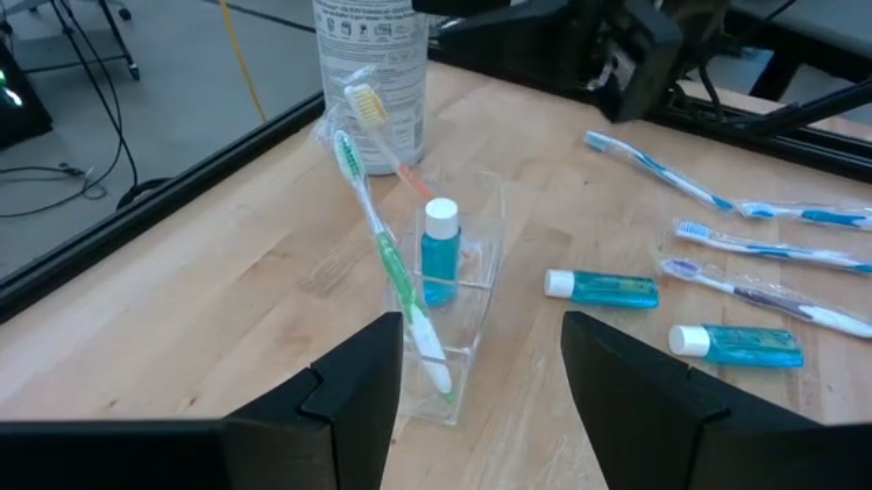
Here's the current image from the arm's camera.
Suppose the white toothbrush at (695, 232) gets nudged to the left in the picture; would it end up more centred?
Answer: yes
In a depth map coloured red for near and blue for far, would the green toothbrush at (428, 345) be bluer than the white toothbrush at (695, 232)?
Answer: no
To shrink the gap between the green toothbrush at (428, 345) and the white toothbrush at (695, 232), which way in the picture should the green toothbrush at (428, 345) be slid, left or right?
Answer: right
